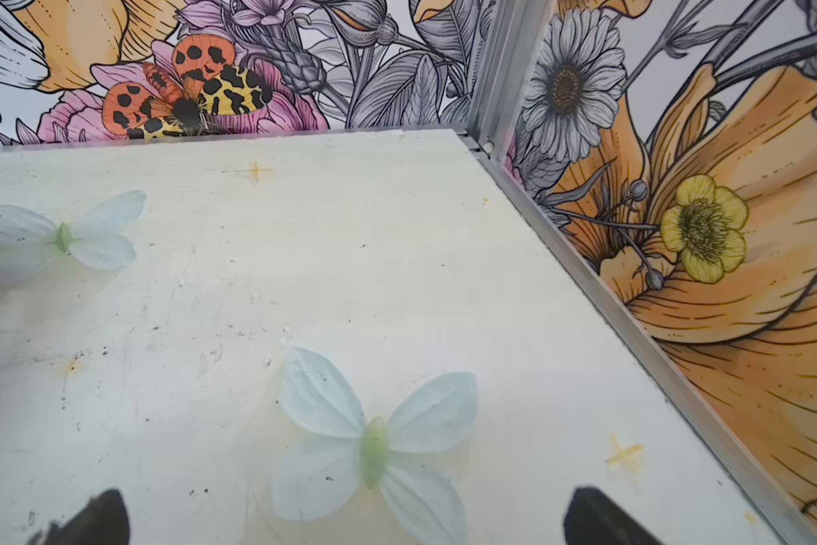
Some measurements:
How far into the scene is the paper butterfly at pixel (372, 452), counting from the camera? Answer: 211 millimetres
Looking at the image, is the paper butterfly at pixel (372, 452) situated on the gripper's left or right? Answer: right
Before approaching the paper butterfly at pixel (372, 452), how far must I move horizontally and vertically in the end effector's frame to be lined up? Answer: 13 millimetres to the right, 84 millimetres down
